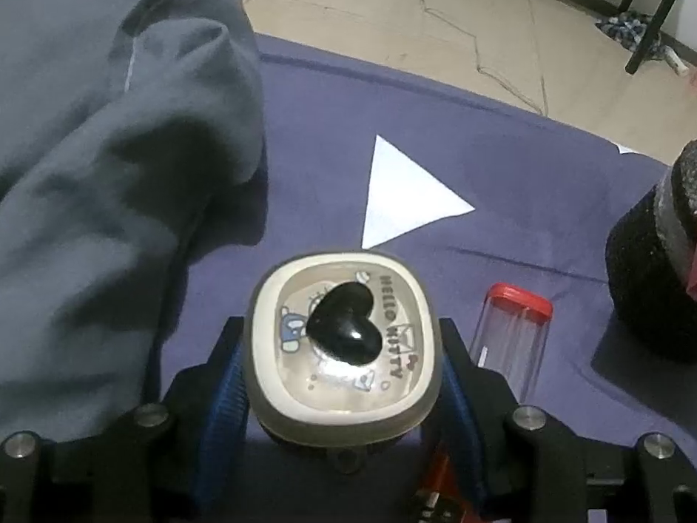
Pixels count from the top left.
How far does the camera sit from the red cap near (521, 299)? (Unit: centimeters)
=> Depth: 12.8 centimeters.
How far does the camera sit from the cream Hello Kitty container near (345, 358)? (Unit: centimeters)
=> Depth: 9.2 centimeters.
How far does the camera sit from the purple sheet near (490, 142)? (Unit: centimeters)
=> Depth: 16.8 centimeters.
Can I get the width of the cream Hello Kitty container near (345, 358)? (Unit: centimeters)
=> Close to 4.2 centimeters.
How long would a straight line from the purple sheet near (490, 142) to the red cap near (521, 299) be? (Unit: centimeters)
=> Somewhere around 6.7 centimeters.
